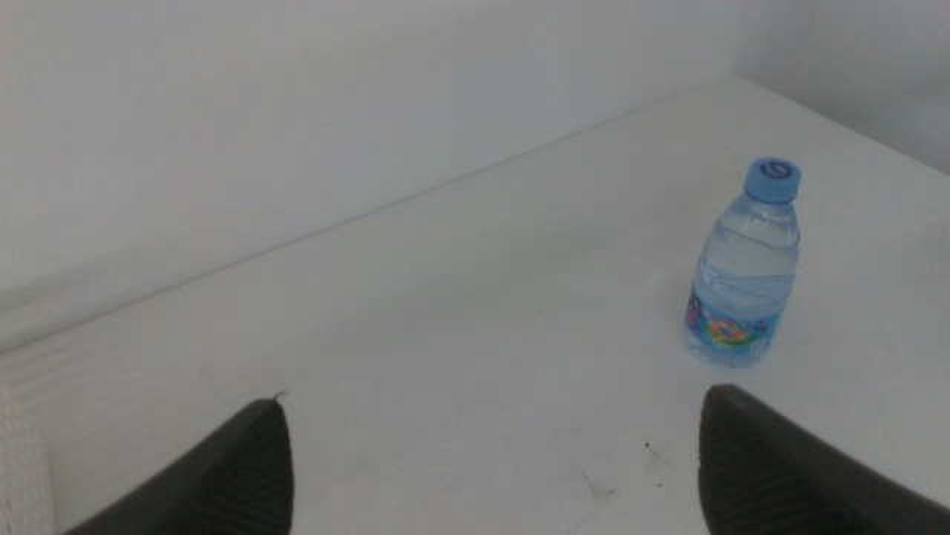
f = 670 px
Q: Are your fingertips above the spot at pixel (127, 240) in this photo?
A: no
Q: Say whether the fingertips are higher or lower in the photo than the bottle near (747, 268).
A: lower
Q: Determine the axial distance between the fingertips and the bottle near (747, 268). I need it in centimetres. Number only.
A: 31.1
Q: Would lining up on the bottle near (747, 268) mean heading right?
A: yes
